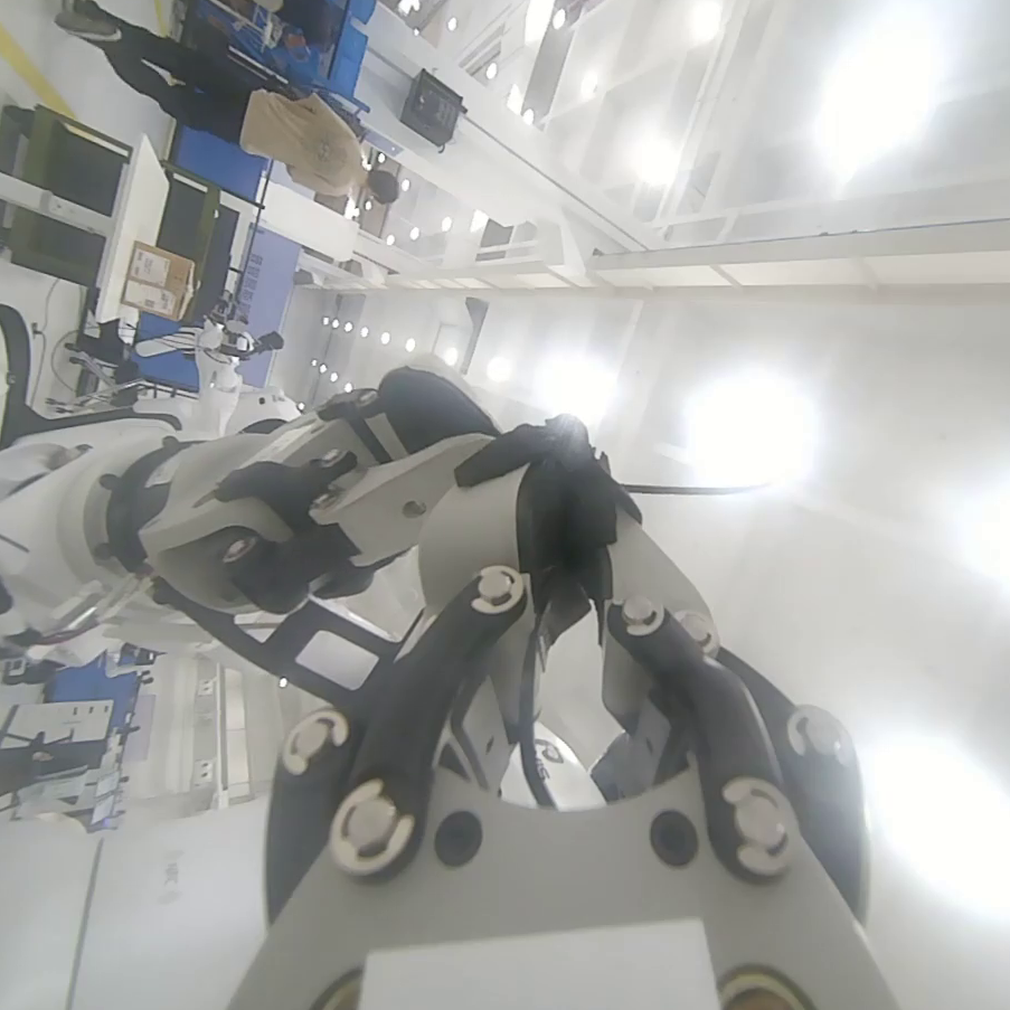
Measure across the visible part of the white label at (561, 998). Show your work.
Real size ≈ 3.6 cm
Endpoints: (361, 998), (717, 998)
Apparent size = 717 - 361 = 356 px
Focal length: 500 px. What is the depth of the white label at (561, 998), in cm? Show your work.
Depth = focal length * real size / apparent size = 500 * 3.6 / 356 = 5.1 cm
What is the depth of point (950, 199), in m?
2.290
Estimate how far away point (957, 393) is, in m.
2.226
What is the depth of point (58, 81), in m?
2.214
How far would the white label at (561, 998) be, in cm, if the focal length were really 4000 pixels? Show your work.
Depth = focal length * real size / apparent size = 4000 * 3.6 / 356 = 40.4 cm
